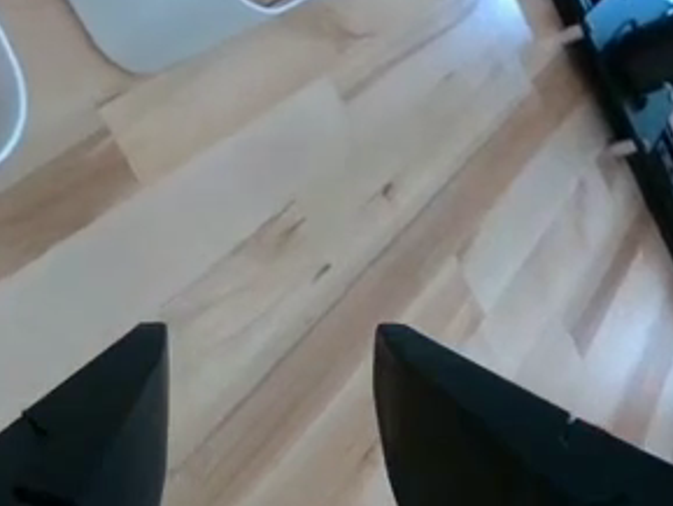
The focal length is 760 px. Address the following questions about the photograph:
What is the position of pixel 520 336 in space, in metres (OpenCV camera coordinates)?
(0.114, 0.053, 0.511)

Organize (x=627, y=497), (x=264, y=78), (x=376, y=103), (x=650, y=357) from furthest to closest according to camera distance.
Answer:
(x=650, y=357)
(x=376, y=103)
(x=264, y=78)
(x=627, y=497)

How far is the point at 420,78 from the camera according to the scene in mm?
492

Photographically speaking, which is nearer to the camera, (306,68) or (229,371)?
(229,371)

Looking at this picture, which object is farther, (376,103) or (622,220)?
(622,220)

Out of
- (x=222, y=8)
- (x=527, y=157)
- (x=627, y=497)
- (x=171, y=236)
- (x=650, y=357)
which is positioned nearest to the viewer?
(x=627, y=497)

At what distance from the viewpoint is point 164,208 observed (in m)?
0.313

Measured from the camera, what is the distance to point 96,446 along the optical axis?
6.6 centimetres

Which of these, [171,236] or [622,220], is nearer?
[171,236]

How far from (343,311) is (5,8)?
0.213 metres

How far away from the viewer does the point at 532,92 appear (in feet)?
1.990

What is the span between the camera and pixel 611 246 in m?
0.651

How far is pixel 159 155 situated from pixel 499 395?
255mm

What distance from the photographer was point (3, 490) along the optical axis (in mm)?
58

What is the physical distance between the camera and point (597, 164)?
66.9 centimetres

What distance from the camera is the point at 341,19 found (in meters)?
0.440

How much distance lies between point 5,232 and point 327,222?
0.581 feet

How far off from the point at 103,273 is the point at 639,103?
0.548 meters

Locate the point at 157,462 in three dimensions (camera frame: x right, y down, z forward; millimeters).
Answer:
(-22, 26, 91)

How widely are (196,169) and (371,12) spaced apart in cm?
19.2

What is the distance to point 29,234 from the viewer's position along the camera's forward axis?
262 millimetres

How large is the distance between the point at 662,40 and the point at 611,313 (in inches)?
8.88

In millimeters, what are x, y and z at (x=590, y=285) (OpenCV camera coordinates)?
(185, 24, 604)
